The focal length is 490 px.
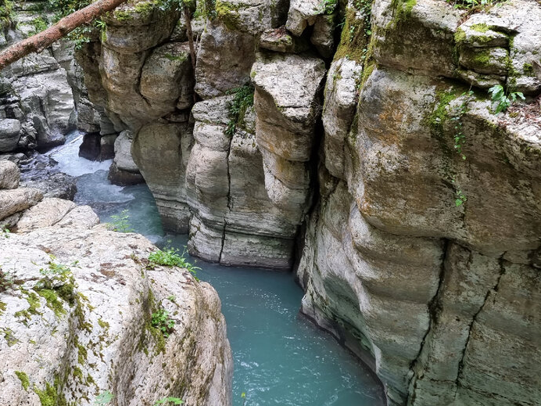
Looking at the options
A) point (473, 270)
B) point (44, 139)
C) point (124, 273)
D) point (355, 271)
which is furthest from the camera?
point (44, 139)

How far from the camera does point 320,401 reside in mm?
9543

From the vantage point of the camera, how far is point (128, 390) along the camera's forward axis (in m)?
4.74

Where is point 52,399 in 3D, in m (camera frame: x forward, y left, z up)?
(3.90, 1.64, -1.49)

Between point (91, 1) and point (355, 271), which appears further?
point (91, 1)

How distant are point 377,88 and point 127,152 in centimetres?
1295

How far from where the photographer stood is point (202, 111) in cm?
1217

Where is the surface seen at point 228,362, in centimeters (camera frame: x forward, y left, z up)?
(713, 58, -230)

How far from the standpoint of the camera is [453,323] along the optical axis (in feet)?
24.7

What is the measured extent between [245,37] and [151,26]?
243cm

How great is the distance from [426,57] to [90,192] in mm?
14754

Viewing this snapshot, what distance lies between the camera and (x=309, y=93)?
924cm

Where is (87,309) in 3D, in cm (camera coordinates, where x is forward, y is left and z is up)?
(486, 173, -101)

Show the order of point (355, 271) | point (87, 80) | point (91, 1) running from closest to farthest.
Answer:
point (355, 271), point (91, 1), point (87, 80)

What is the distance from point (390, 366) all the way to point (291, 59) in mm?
6123

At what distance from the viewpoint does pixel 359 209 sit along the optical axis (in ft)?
23.6

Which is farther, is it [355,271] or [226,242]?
[226,242]

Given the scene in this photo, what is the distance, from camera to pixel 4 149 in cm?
1957

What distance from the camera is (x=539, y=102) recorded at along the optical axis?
5.03 m

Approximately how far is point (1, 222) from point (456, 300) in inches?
402

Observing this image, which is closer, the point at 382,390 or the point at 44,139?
the point at 382,390

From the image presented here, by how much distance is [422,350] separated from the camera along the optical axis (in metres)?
8.12

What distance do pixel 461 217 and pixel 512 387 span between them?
3185 mm
